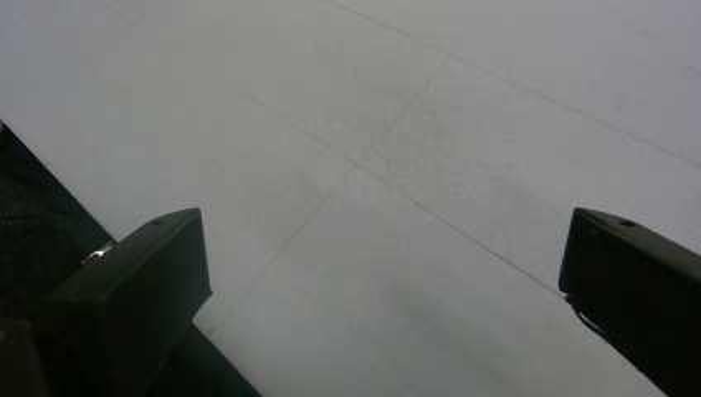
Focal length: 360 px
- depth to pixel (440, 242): 16.7 cm
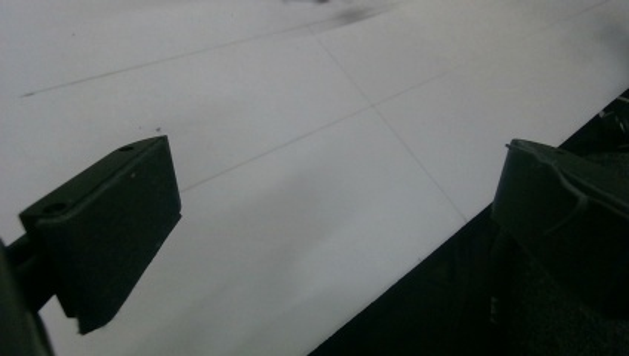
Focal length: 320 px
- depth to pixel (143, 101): 19.6 cm
